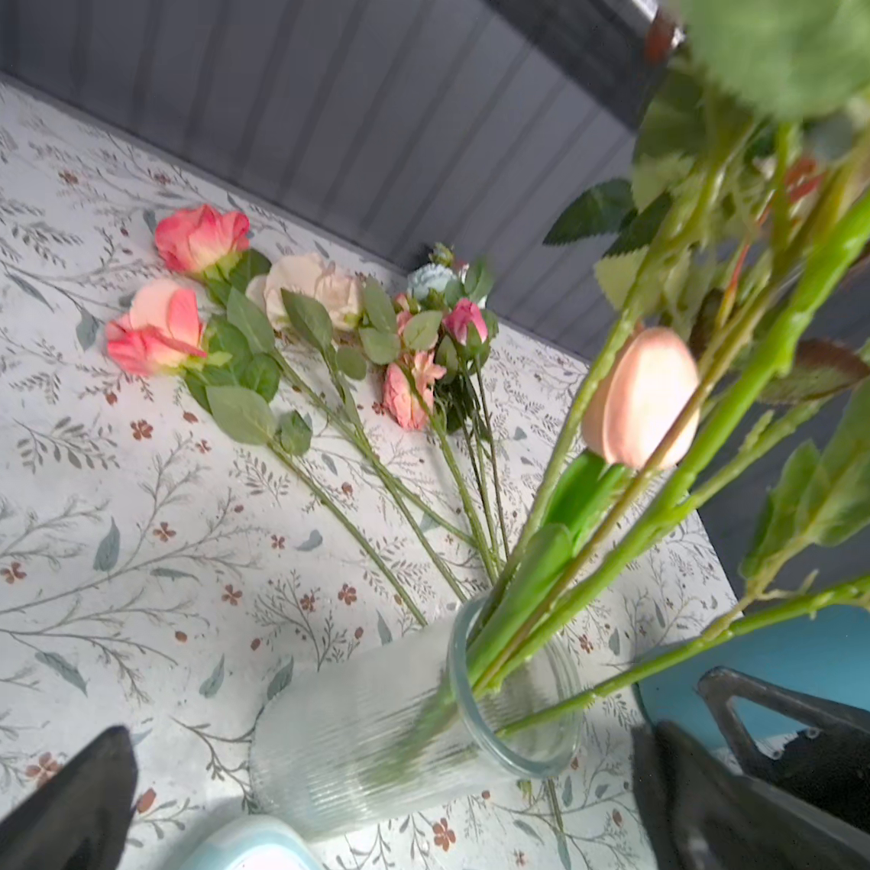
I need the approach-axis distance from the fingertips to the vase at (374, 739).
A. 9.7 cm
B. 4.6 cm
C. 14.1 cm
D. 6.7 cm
A
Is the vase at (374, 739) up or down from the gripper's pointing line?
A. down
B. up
A
